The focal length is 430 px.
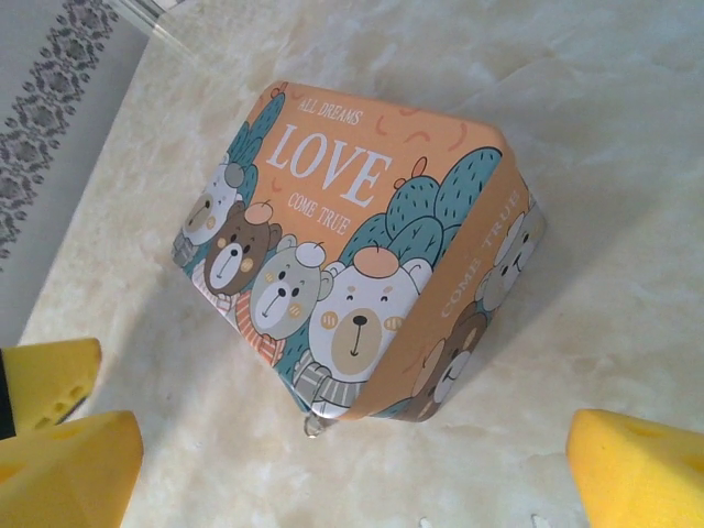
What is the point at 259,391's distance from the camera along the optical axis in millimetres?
288

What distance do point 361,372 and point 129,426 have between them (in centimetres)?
8.5

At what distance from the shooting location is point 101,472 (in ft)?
0.264

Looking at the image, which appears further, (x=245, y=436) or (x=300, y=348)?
(x=245, y=436)

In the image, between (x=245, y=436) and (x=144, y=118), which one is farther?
(x=144, y=118)

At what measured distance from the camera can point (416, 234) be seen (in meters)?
0.165

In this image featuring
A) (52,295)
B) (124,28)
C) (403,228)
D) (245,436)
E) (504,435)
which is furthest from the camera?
(124,28)

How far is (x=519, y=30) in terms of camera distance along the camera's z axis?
0.259m

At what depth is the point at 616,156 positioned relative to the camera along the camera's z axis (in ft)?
0.663

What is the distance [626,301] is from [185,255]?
23.0 cm

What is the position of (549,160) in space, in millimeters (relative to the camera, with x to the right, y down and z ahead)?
(101, -56, 221)

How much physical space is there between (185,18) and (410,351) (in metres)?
0.649

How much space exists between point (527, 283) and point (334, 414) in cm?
11.2

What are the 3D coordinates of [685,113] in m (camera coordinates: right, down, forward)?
(0.149, -0.069, 0.191)

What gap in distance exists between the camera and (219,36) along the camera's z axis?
522 millimetres

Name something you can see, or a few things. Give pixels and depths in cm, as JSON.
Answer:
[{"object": "tin box", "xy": [362, 253], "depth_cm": 17.7}]

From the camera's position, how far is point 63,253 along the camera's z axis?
59.1 cm

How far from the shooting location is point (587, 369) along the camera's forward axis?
0.181 m
